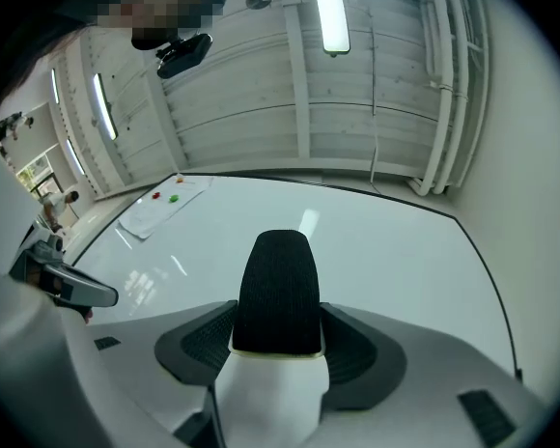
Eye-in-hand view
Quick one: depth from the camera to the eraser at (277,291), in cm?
About 9.5 centimeters.
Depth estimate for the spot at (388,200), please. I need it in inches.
About 16.1 inches.
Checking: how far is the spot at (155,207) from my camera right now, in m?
About 0.357 meters.
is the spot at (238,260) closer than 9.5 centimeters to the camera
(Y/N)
N.
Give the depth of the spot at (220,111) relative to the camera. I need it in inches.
About 53.5 inches.
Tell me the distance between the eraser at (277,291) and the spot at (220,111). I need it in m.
About 1.946 meters.
